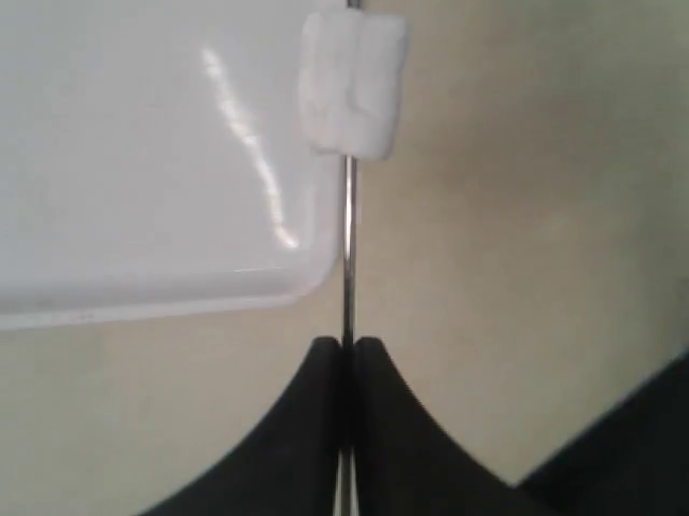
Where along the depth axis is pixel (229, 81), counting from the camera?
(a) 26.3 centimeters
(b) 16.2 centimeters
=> a
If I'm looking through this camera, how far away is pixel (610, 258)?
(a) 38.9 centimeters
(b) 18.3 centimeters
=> a
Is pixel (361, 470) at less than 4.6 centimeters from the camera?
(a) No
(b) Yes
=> a
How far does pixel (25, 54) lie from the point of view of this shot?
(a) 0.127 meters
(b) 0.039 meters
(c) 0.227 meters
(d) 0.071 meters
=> c
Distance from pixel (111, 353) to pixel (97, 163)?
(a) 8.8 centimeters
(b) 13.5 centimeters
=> a
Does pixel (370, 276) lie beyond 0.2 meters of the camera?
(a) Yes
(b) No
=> a
